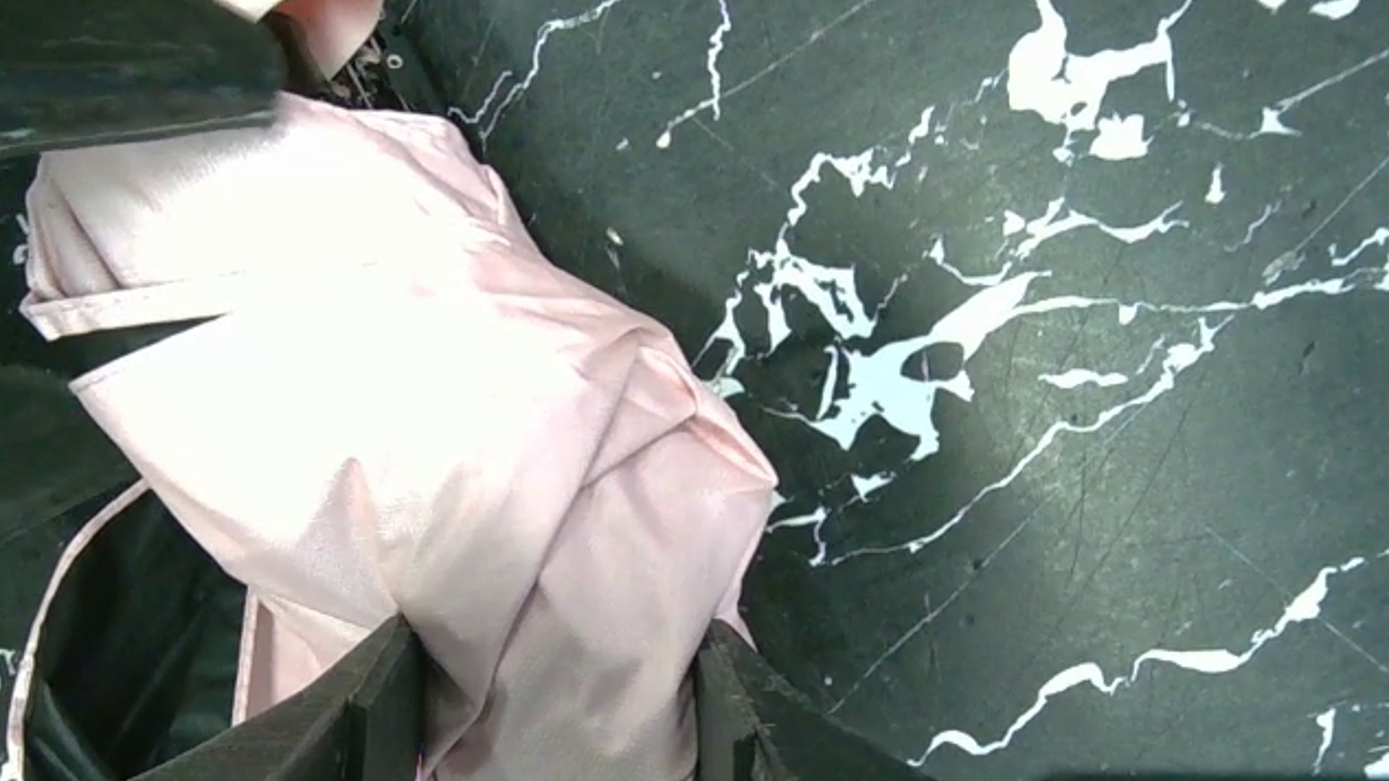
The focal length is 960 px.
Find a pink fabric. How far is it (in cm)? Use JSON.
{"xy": [433, 439], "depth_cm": 12.7}
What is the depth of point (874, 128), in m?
0.150
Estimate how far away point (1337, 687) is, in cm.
15.0
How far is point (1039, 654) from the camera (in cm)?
16.1
